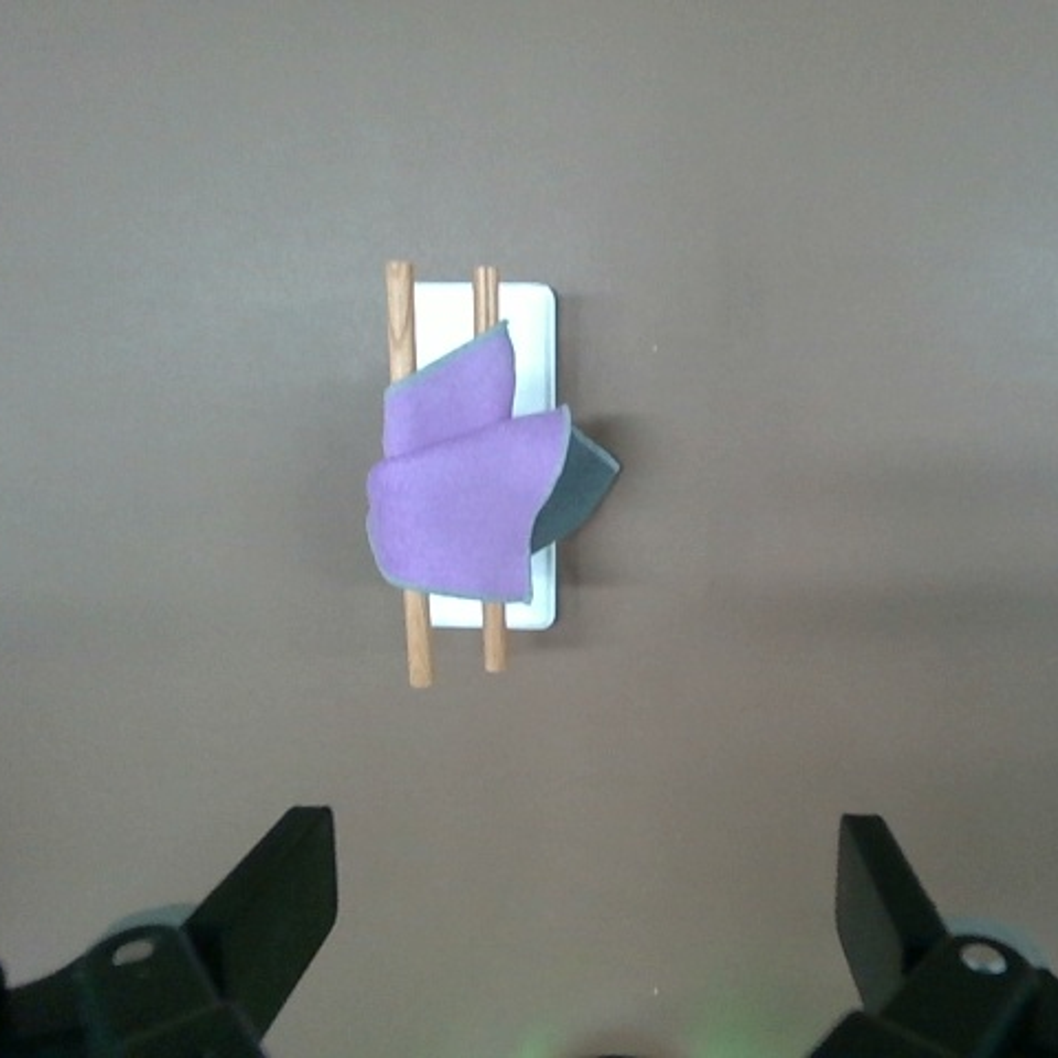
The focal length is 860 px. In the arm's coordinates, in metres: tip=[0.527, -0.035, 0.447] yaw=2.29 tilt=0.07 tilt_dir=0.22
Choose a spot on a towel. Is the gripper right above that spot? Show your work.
Towel: pixel (457, 492)
Going straight down, the gripper lands at: (651, 531)
Gap right in the image ≈ -0.105 m
Gap up in the image ≈ 0.041 m
Image right, in the arm's axes = (cos(yaw), sin(yaw)) = (cos(2.29), sin(2.29)) = (-0.659, 0.752)
Image up, in the arm's axes = (-sin(yaw), cos(yaw)) = (-0.752, -0.659)
Move = gap right * image right + gap up * image up = -0.105 * (-0.659, 0.752) + 0.041 * (-0.752, -0.659) = (0.038, -0.106) m
Goal = tip + move = (0.527, -0.035) + (0.038, -0.106) = (0.565, -0.141) m
Length of the move = sqrt(0.038^2 + (-0.106)^2) = 0.113 m
Lined up (within 0.02 m)? 0.113 >= 0.02, so no
